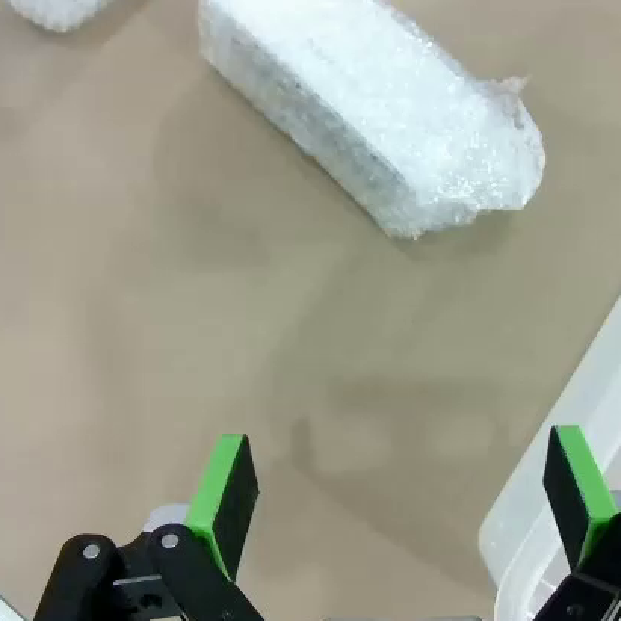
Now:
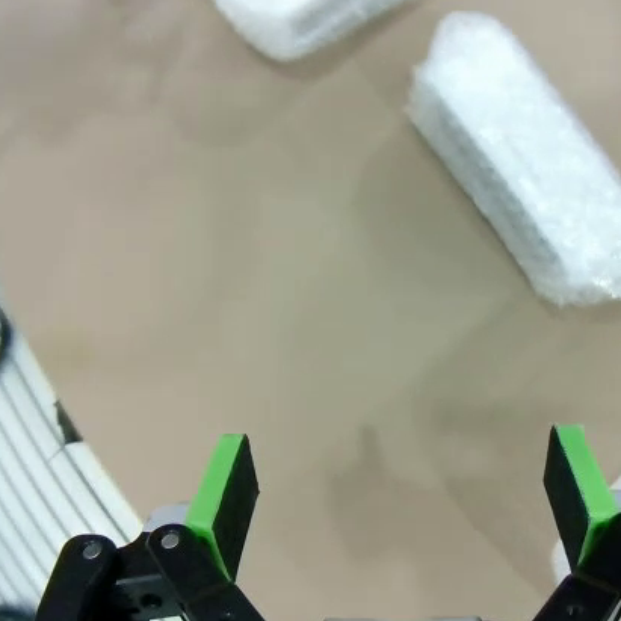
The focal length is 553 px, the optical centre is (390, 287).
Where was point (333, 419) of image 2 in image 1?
[175, 432]
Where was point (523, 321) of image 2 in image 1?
[378, 270]
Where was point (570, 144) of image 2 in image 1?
[391, 36]
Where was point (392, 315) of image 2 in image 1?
[219, 293]
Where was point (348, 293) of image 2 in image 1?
[164, 277]
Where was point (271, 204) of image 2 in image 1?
[65, 191]
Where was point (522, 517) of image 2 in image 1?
[429, 505]
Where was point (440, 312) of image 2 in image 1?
[276, 278]
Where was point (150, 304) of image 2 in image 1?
out of view
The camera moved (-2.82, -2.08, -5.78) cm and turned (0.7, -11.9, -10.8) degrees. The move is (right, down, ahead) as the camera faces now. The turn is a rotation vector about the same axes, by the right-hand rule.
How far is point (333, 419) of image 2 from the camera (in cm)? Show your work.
Match in image 1: (175, 432)
Lens distortion: too large to triangulate
Depth by eye ≈ 32.3 cm
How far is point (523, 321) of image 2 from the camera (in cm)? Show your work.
Match in image 1: (378, 270)
Lens distortion: small
Corrected for the turn = (378, 270) rotated by (-0.7, 11.9, 10.8) degrees = (496, 285)
Disparity in y = 285 − 321 = -36 px
Pixels from centre = 285 − 287 = -2 px
Depth = (focal length × move down − pixels from centre × move ahead) ÷ disparity = (553 × (-2.08) − (-2) × (-5.78)) ÷ (-36) = (-1150.24 − 11.56) ÷ (-36) = -1161.8 ÷ (-36) = 32.3 cm
